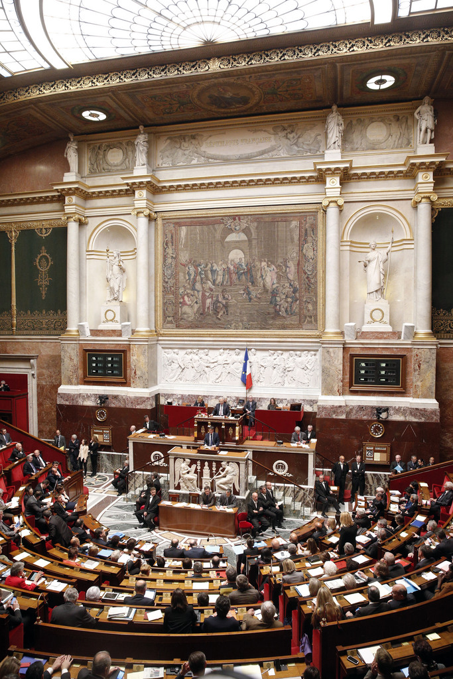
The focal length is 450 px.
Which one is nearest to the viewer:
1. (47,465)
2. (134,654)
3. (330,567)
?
(134,654)

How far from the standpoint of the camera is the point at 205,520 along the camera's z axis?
39.5 feet

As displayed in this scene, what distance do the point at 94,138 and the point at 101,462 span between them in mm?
13848

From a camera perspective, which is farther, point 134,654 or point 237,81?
point 237,81

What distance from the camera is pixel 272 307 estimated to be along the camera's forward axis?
18.0 meters

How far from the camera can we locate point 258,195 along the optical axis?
59.2 ft

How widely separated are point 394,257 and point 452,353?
421cm

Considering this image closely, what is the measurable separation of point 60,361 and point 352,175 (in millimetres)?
14481

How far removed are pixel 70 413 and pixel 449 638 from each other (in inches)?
640

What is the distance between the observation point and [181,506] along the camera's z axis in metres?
12.2

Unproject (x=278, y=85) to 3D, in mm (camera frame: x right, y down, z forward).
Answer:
(1892, -9185, 16188)

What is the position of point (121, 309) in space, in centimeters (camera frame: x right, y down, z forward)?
(-451, -127, 1928)

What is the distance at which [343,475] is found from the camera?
14258mm

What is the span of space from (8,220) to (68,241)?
11.7ft

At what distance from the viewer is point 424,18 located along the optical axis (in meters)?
13.4

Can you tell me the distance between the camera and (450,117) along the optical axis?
16.6 m

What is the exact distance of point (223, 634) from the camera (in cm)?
552

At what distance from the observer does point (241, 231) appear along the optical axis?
1828 cm

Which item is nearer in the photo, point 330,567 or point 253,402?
point 330,567

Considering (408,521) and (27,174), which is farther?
(27,174)

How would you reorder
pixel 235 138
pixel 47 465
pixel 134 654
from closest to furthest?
1. pixel 134 654
2. pixel 47 465
3. pixel 235 138

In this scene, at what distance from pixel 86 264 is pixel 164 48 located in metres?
9.02

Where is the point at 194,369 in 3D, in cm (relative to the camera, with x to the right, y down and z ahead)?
(-133, 124, 1878)
